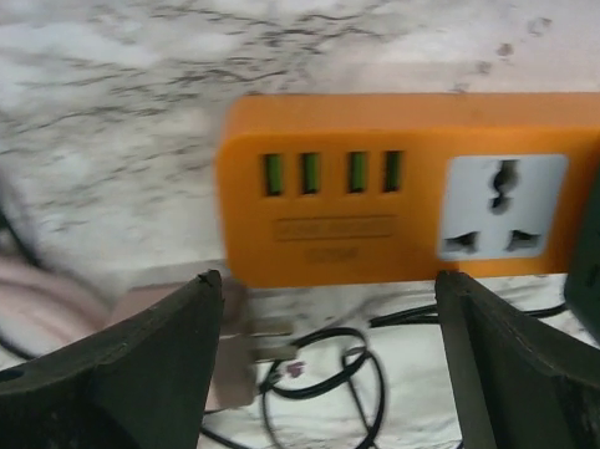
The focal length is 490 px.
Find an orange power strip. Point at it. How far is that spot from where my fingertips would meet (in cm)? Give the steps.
Where the fingertips would meet: pixel (334, 286), depth ≈ 14.9 cm
Orange power strip: pixel (345, 188), depth ≈ 12.8 cm
Forward = object depth - fingertip depth = 12.8 - 14.9 = -2.1 cm
Right of the fingertips ≈ 0.4 cm
Down from the fingertips ≈ -2.8 cm
Total distance = √(forward² + right² + down²) = √((-2.1)² + 0.4² + (-2.8)²) = 3.5 cm
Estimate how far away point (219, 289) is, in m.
0.15
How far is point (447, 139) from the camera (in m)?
0.12
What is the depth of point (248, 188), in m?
0.12
